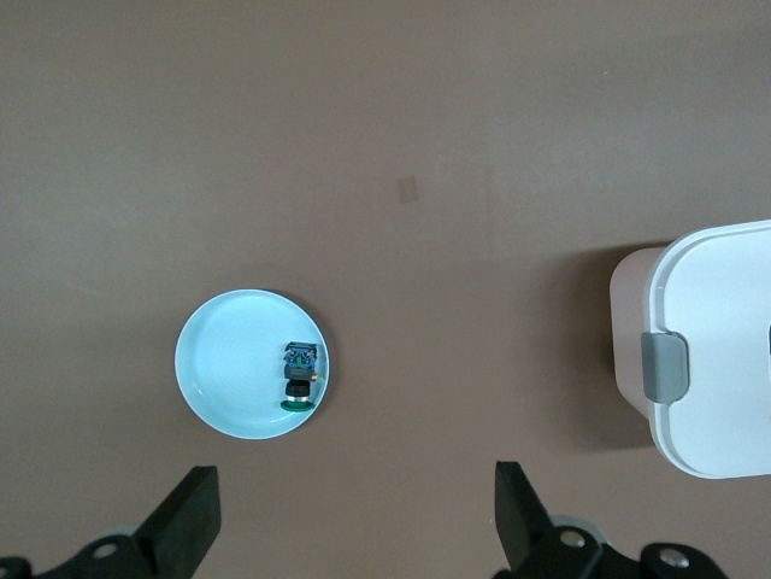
Suppose the length of the blue plate @ (x=229, y=361) minus the length of the grey clip @ (x=665, y=350) came out above zero. Must something have gone wrong?
no
Would the gripper need to open wider for the blue plate @ (x=229, y=361) than for the grey clip @ (x=665, y=350)?
yes
With sorted(objs, key=lambda o: -o.x), would the grey clip @ (x=665, y=350) appear before or after a detection at the image's centre column?
before
